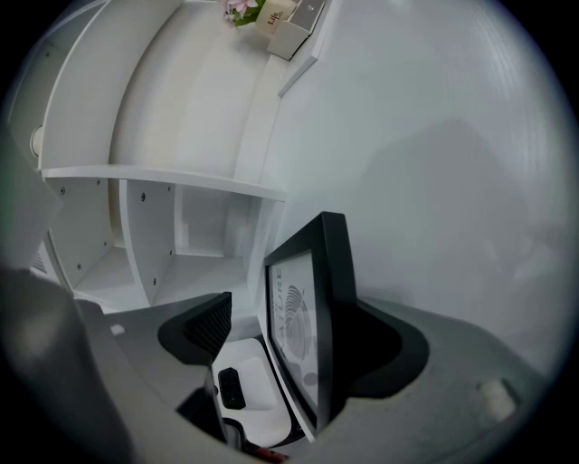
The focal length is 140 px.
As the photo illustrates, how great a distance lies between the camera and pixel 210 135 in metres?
0.314

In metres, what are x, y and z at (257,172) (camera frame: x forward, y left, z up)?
(0.380, 0.088, 0.167)

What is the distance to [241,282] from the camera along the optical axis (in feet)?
1.162

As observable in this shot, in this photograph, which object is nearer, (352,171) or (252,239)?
(352,171)

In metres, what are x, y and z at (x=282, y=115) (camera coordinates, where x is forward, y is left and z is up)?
(0.281, 0.012, 0.282)

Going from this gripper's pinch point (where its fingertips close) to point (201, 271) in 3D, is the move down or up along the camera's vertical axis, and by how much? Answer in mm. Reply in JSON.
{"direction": "down", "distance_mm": 67}

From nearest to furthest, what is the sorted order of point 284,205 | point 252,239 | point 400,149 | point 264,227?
point 400,149, point 284,205, point 264,227, point 252,239

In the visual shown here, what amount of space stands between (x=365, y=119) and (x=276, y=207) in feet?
0.549

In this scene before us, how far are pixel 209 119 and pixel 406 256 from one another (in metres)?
0.494

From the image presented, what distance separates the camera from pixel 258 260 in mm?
278

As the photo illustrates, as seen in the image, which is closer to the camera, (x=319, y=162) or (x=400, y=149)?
(x=400, y=149)

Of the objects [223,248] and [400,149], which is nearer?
[400,149]

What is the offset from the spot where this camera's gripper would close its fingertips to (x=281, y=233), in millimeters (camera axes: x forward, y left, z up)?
(110, 2, 46)

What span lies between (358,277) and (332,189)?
0.268ft

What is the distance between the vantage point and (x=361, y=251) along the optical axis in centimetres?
9.2

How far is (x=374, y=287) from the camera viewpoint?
0.258 ft

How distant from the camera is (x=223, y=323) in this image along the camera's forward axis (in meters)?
0.069

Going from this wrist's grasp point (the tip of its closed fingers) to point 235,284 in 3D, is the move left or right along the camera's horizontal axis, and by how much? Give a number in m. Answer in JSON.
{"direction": "left", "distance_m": 0.132}

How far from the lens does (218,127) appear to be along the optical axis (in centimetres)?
31.3

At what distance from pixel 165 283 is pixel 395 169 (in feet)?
1.476

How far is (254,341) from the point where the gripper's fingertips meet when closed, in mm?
643

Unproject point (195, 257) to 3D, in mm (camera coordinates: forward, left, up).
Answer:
(391, 297, -93)

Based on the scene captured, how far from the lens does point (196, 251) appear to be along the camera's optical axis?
425mm

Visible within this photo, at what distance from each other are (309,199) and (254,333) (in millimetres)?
854

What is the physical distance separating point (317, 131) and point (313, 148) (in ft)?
0.077

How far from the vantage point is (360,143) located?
9.7 cm

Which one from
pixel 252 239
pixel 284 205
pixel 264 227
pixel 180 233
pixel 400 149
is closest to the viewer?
pixel 400 149
